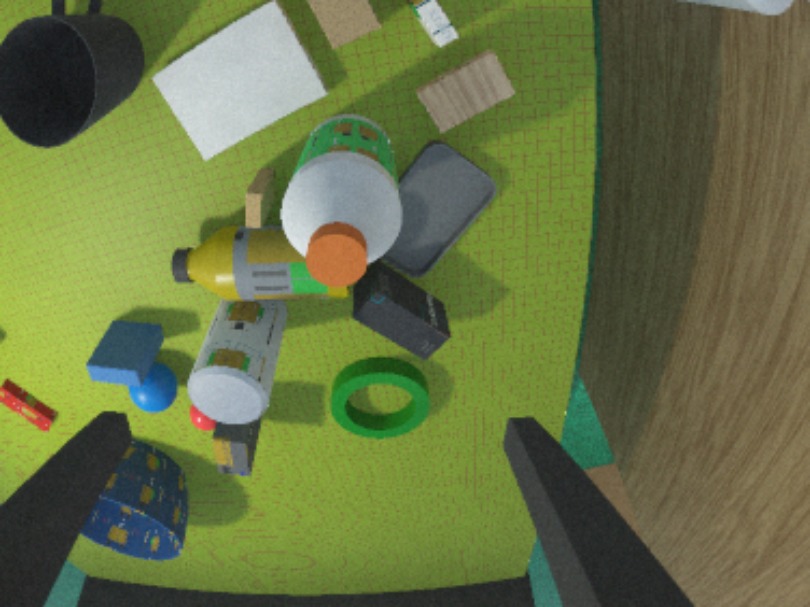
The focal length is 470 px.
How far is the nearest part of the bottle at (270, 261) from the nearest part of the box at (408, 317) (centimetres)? 1
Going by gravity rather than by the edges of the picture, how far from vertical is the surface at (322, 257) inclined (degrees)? 89
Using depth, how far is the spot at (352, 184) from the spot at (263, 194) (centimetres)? 11
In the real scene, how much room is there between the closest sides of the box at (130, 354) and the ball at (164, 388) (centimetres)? 2
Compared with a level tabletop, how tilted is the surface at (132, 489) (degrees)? 87
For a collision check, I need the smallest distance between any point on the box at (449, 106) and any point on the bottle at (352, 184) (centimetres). 4
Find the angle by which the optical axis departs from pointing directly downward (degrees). 36
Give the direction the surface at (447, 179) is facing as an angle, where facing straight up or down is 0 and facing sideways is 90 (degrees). 0
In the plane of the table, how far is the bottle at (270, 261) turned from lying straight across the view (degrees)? 1
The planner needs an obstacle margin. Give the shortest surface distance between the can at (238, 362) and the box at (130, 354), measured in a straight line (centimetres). 8
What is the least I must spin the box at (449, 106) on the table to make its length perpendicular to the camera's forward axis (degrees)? 30
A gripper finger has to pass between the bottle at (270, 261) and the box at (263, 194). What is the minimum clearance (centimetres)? 1
